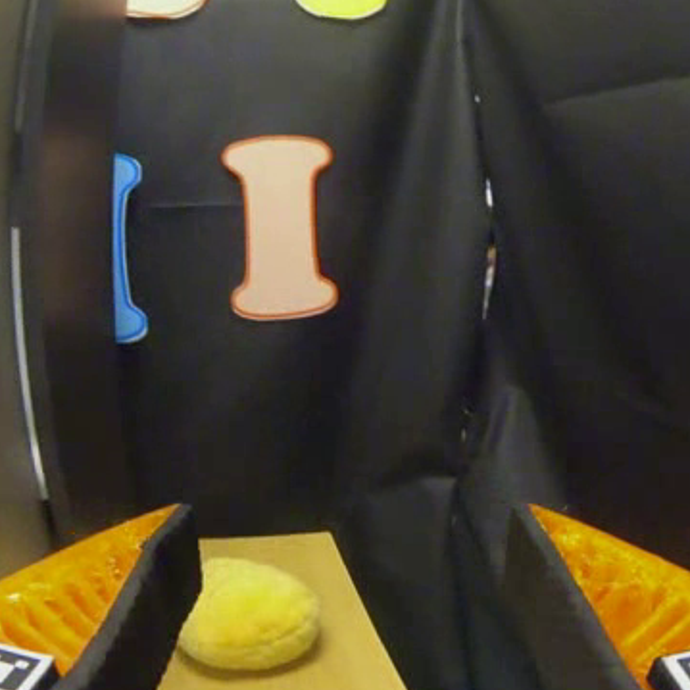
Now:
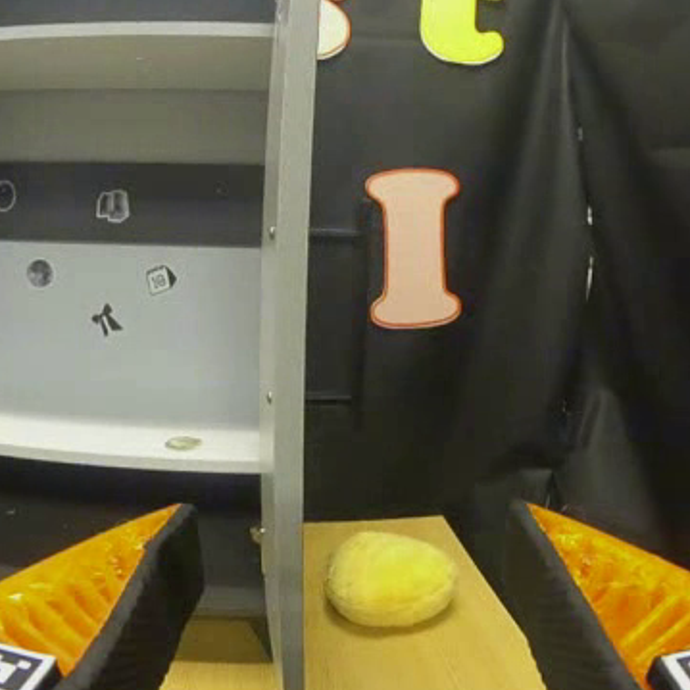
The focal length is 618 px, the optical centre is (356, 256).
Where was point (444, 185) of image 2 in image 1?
[314, 154]
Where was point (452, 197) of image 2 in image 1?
[323, 167]
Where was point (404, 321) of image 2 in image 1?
[270, 312]
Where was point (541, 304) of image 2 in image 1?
[432, 287]
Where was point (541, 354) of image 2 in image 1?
[434, 344]
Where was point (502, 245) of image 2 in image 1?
[389, 222]
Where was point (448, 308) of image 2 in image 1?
[322, 295]
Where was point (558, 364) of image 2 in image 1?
[455, 355]
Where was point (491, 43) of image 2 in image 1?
out of view
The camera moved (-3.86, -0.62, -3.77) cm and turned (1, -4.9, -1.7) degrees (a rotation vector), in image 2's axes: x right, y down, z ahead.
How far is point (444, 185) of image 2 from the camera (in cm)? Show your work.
Same point in image 1: (314, 154)
Lens distortion: too large to triangulate
Estimated depth ≈ 31.5 cm
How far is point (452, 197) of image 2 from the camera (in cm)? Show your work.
Same point in image 1: (323, 167)
Lens distortion: too large to triangulate
Estimated depth ≈ 31.5 cm
